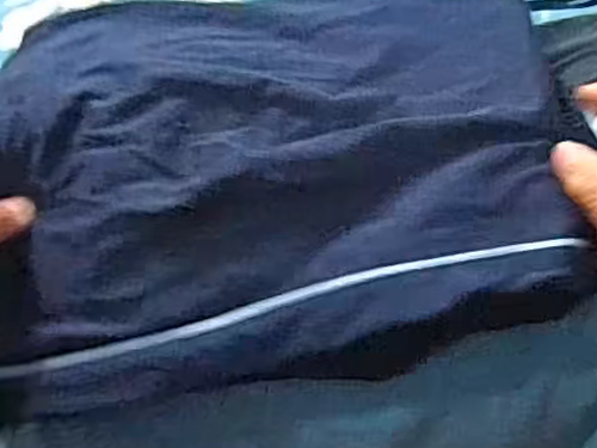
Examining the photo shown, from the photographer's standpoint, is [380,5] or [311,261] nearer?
[311,261]

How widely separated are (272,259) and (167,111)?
0.343 feet

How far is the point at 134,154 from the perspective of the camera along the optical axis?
448mm

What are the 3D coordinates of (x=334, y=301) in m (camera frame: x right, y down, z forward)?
(0.020, 0.039, 0.410)

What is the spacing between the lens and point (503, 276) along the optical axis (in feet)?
1.306

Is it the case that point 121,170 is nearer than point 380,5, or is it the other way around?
point 121,170

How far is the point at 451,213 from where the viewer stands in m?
0.409

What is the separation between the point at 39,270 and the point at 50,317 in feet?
0.082

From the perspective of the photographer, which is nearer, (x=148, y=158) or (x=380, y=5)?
(x=148, y=158)

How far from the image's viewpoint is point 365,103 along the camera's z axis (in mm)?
451

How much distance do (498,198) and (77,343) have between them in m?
0.226

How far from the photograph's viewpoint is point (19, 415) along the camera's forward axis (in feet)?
1.498

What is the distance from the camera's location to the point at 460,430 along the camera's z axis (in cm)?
47.6

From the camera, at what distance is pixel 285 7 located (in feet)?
1.711

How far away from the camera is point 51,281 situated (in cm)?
44.4

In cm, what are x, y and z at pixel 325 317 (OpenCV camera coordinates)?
(1.6, 4.7, 41.4)

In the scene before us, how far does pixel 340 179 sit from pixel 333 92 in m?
0.064

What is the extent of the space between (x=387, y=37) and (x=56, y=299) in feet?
0.773

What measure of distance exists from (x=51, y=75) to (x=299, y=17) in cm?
14.6

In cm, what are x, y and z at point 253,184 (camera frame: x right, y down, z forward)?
(-2.1, -2.2, 43.4)

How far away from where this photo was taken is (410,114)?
436 mm
